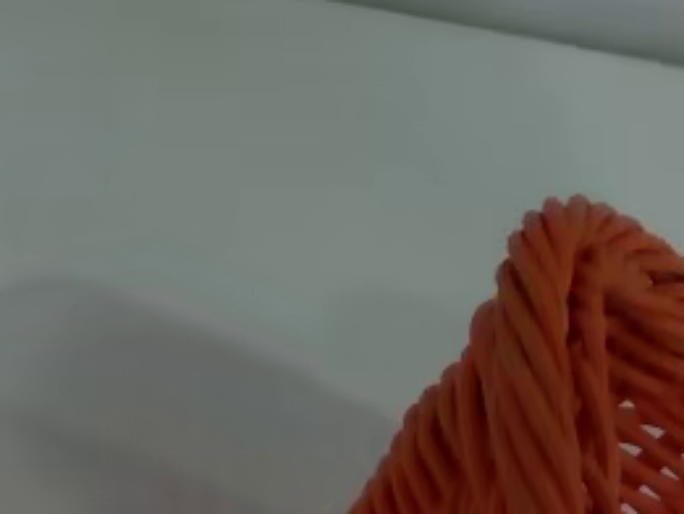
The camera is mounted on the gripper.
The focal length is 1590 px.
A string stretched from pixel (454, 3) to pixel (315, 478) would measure 195 mm.
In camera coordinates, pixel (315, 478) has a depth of 362 mm.
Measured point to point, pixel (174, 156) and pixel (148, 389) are 70 mm apart.
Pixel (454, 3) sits 503 mm from the camera.
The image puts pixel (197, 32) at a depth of 424 mm.
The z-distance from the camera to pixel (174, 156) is 396 mm.
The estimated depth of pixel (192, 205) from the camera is 390 mm.
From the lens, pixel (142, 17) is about 415 mm away.
